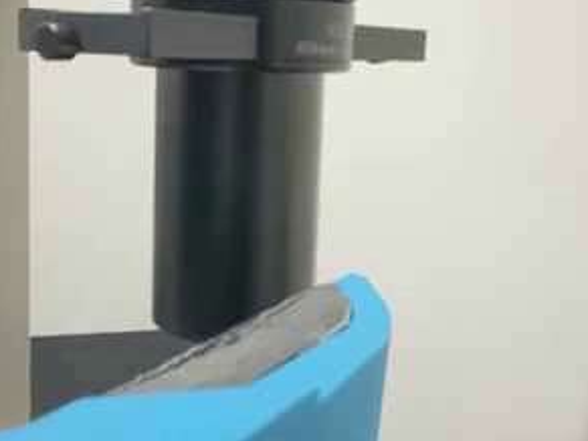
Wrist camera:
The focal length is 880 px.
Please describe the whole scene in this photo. A dark cylinder hangs vertically from a ring-shaped mount with flat arms on either side, in front of a plain pale wall. In the foreground, a bright blue part with a grey, rough-looking pad reaches in from the bottom edge. A dark flat surface can be seen behind it on the lower left.
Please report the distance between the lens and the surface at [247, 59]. 0.219 m.
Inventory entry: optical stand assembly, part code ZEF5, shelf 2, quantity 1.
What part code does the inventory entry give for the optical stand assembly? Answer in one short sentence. The part code is ZEF5.
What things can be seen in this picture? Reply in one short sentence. A black cylinder, a dark mount with side arms, a blue part with a grey pad, a dark flat surface and a pale wall are in view.
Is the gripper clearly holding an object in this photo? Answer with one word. No
